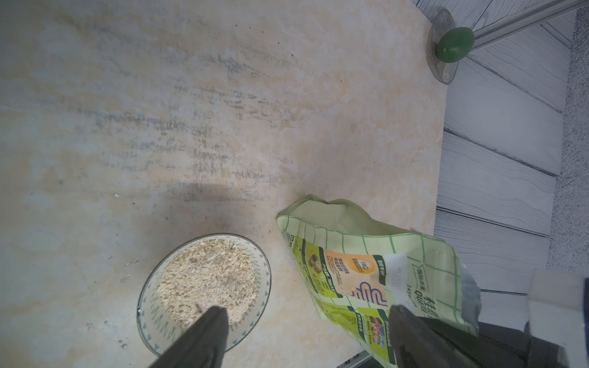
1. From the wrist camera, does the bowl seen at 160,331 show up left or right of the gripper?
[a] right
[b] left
b
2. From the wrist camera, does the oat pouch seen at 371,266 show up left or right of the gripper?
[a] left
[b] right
b
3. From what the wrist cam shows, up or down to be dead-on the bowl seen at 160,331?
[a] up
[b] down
b
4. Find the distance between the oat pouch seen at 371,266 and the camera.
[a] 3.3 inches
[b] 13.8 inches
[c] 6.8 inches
c
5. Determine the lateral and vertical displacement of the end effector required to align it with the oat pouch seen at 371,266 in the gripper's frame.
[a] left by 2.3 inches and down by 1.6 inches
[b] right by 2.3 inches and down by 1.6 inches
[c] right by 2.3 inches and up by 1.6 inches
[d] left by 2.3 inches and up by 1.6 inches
b
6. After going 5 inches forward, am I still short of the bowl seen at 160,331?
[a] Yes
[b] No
b
